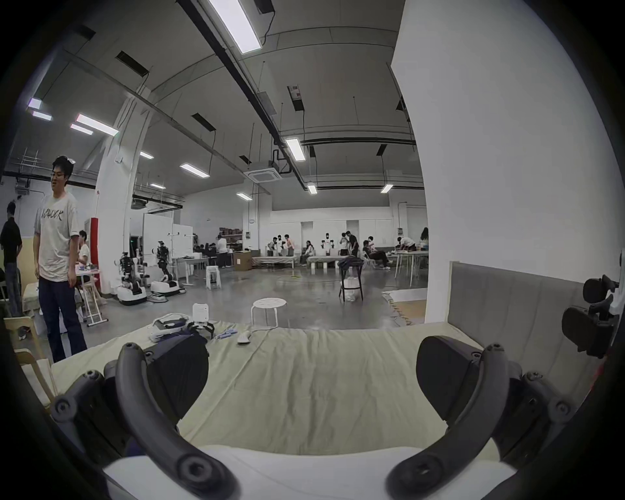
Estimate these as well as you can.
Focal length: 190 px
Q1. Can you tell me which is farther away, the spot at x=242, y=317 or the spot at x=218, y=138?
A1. spot at x=218, y=138

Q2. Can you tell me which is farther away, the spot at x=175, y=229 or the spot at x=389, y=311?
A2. spot at x=175, y=229

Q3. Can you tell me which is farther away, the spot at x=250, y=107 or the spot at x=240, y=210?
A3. spot at x=240, y=210

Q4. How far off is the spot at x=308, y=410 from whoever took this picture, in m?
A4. 0.42

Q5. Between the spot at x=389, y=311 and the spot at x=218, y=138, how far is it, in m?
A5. 7.97

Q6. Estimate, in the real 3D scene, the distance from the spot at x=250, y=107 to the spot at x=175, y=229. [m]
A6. 4.51

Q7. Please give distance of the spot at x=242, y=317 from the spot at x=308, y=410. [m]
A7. 2.25

